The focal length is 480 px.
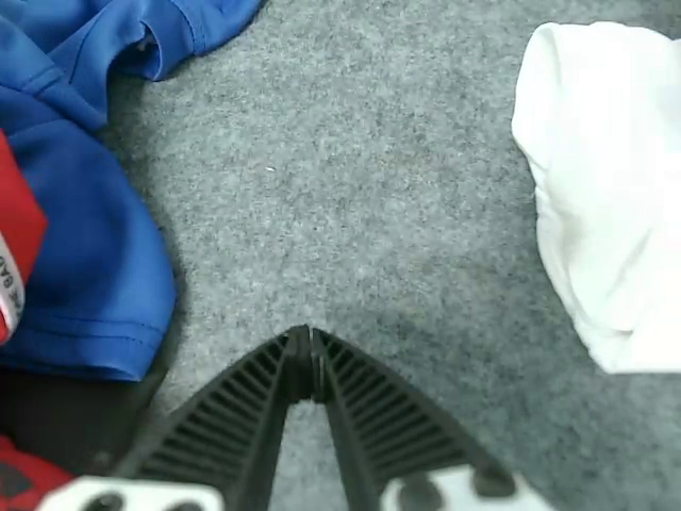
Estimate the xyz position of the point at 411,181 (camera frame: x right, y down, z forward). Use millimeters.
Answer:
(27, -28, 181)

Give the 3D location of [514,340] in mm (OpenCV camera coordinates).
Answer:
(57, 27, 157)

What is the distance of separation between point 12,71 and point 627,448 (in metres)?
0.225

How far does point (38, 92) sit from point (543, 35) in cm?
17.2

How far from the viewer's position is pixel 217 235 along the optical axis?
7.16 inches

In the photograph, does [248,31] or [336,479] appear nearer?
[336,479]

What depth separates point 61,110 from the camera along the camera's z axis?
0.168 metres

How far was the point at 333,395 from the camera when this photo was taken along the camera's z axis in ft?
0.334

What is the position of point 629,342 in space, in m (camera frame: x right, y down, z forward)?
(0.086, 0.025, 0.142)

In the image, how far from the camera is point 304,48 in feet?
0.691

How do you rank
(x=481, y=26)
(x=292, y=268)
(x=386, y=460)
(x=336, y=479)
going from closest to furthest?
1. (x=386, y=460)
2. (x=336, y=479)
3. (x=292, y=268)
4. (x=481, y=26)

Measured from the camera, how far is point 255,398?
9.7 cm

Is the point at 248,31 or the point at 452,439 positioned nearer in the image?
the point at 452,439

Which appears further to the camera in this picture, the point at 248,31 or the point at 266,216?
the point at 248,31

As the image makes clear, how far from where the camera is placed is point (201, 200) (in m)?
0.188

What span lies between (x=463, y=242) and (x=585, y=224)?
0.039 metres

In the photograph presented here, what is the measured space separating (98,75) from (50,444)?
0.444ft

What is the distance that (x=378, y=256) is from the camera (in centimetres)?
17.2

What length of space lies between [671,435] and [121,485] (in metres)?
0.150

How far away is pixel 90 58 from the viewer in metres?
0.191

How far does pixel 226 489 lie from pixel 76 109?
151mm

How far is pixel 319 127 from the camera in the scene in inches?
7.66

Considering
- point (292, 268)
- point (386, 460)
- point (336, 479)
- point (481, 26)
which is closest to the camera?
point (386, 460)
